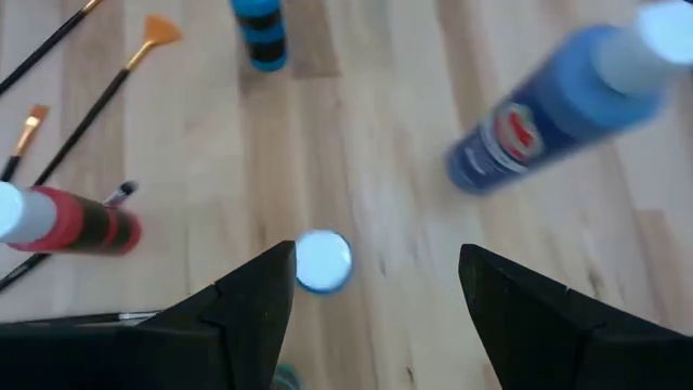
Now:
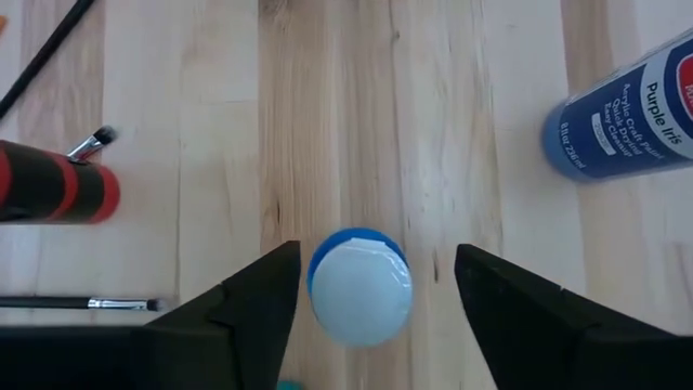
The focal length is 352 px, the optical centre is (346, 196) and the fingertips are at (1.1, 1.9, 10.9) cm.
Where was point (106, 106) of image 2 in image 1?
[128, 166]
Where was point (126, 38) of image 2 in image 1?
[141, 115]
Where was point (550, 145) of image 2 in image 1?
[451, 171]
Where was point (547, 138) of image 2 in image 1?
[448, 165]
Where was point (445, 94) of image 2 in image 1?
[377, 142]
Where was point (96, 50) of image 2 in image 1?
[118, 126]
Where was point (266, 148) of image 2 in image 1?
[250, 189]
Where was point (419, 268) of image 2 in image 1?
[369, 266]
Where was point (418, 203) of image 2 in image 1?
[364, 219]
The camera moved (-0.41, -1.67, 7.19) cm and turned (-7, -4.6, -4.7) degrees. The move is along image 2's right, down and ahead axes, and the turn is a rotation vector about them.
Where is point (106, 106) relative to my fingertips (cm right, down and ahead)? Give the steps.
In image 1: (128, 166)
Lens distortion: small
Without the rotation = (128, 166) rotated by (7, 4.6, 4.7) degrees = (166, 108)
Shift in x = 166 - 106 = 60 px
Pixels from centre = 166 - 346 = -180 px
Depth = (focal length * move right - pixels from centre * move ahead) / shift = (352 * (-0.41) - (-180) * 7.19) / 60 = (-144.32 - (-1294.2)) / 60 = 1149.88 / 60 = 19.2 cm
Right of the camera ≈ -13.3 cm
Down from the camera ≈ -5.0 cm
Offset = (right, down, depth) - fingertips = (-13.3, -5.0, 19.2) - (1.1, 1.9, 10.9) = (-14.4, -6.9, 8.3) cm
Is that point where the fingertips would close? no
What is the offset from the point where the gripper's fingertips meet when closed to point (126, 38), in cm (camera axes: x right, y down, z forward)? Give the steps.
In image 1: (141, 115)
Lens distortion: small
Without the rotation = (141, 115) rotated by (7, 4.6, 4.7) degrees = (179, 57)
Shift in x = 179 - 126 = 53 px
Pixels from centre = 179 - 346 = -167 px
Depth = (focal length * move right - pixels from centre * move ahead) / shift = (352 * (-0.41) - (-167) * 7.19) / 53 = (-144.32 - (-1200.73)) / 53 = 1056.41 / 53 = 19.9 cm
Right of the camera ≈ -12.6 cm
Down from the camera ≈ -9.1 cm
Offset = (right, down, depth) - fingertips = (-12.6, -9.1, 19.9) - (1.1, 1.9, 10.9) = (-13.7, -11.0, 9.0) cm
Is that point where the fingertips would close? no
